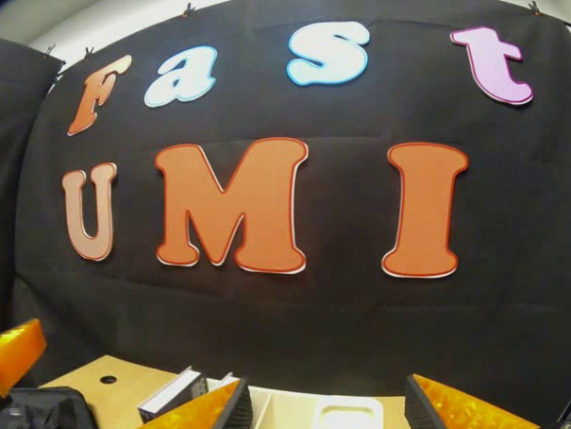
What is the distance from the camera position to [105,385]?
602 mm

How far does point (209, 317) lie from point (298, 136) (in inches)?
19.42

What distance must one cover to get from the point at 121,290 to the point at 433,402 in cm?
81.7

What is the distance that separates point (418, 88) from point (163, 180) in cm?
58.8

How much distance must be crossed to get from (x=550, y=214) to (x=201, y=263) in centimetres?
77.0

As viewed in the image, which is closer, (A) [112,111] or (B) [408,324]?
(B) [408,324]

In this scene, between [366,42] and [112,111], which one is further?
[112,111]

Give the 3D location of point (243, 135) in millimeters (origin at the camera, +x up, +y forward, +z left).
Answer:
(188, 610, 90)

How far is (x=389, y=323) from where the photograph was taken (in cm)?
55.2

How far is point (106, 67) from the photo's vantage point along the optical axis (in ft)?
2.406

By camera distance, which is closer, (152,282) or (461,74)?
(461,74)

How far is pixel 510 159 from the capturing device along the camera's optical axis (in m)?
0.474

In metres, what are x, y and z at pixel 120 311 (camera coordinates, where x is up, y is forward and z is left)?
(-0.286, 0.725, 0.478)

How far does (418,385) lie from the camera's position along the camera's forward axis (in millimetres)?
111

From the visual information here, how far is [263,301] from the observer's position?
2.016 ft

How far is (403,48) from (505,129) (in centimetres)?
29.1

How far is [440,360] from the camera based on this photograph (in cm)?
52.7

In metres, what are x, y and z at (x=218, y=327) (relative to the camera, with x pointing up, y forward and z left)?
(-0.293, 0.653, 0.163)

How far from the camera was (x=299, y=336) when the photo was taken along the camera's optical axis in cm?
60.3

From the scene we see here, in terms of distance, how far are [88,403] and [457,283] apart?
3.056 ft

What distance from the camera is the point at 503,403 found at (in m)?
0.473
